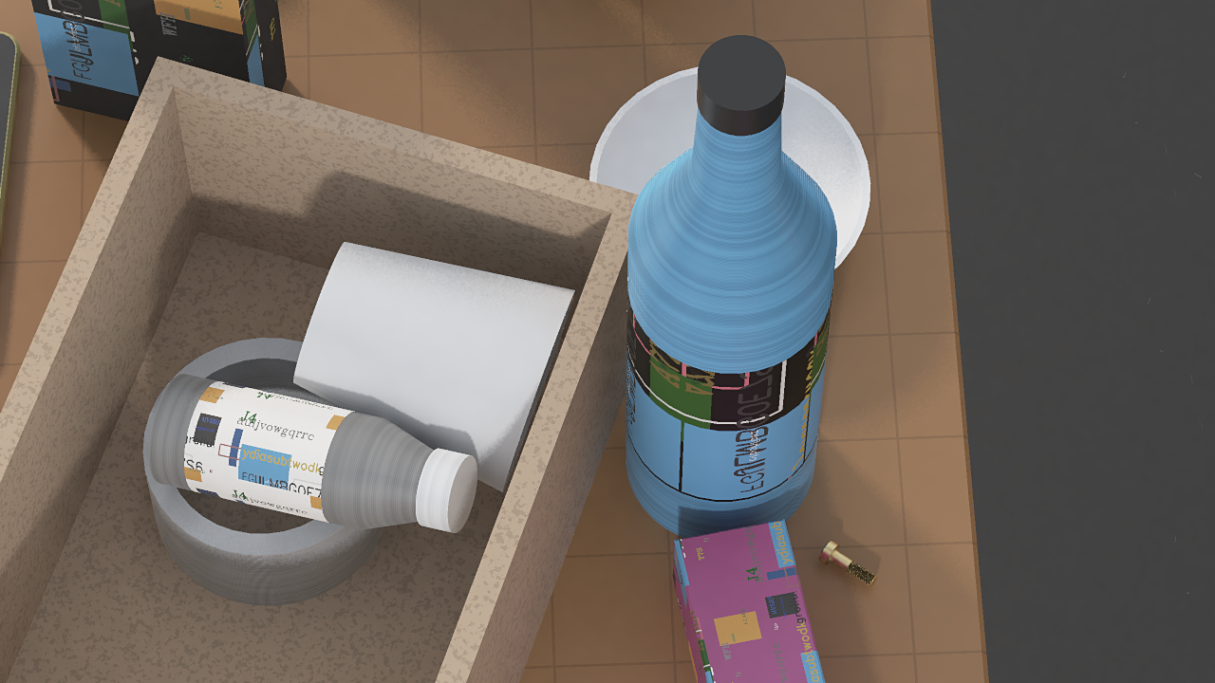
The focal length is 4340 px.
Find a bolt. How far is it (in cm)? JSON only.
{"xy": [845, 563], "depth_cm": 171.1}
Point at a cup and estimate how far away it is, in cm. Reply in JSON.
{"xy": [435, 351], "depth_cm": 163.7}
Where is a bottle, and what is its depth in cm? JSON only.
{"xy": [728, 310], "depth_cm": 155.2}
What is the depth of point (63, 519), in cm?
170.5
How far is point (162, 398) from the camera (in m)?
1.652
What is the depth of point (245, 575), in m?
1.683
